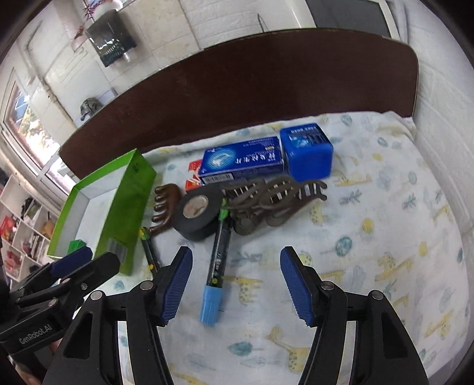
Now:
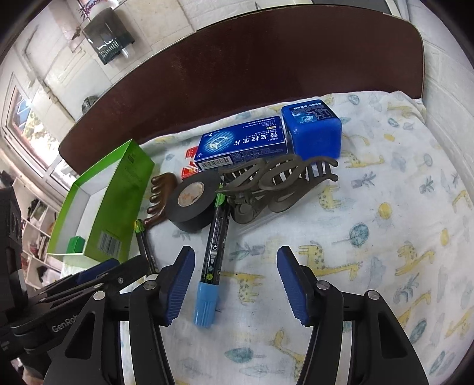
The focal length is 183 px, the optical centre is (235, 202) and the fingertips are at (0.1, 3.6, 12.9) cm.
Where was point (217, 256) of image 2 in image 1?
[221, 263]
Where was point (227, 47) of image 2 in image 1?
[231, 66]
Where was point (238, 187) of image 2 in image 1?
[240, 204]
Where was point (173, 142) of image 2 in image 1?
[175, 153]
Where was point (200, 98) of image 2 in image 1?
[203, 113]
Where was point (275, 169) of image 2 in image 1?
[273, 190]
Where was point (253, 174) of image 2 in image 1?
[254, 193]
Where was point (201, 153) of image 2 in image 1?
[204, 169]
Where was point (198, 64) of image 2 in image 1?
[202, 81]
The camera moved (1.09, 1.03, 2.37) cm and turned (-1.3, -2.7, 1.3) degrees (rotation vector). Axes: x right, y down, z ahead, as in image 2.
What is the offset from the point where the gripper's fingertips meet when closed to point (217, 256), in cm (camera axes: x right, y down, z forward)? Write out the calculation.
In image 1: (221, 263)
Lens distortion: small
Corrected for the turn = (221, 263) rotated by (1.3, 2.7, -1.3) degrees = (231, 258)
Disparity in x = 231 - 217 = 14 px
Pixels from centre = 231 - 235 = -4 px
Depth = (focal length · move right - pixels from centre · move ahead) / disparity = (183 · 1.09 - (-4) · 2.37) / 14 = (199.47 - (-9.48)) / 14 = 208.95 / 14 = 14.9 cm
Right of the camera ≈ -1.6 cm
Down from the camera ≈ 4.6 cm
Offset = (right, down, depth) - fingertips = (-1.6, 4.6, 14.9) - (0.1, 3.6, 12.9) = (-1.7, 1.0, 2.0) cm
Is that point where the fingertips would close? no
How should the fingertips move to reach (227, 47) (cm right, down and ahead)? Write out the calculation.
In image 1: (231, 66)
Lens distortion: too large to triangulate
Depth ≈ 17.3 cm
Right of the camera ≈ -1.1 cm
Down from the camera ≈ -20.0 cm
Offset = (right, down, depth) - fingertips = (-1.1, -20.0, 17.3) - (0.1, 3.6, 12.9) = (-1.2, -23.6, 4.4) cm
Is that point where the fingertips would close? no
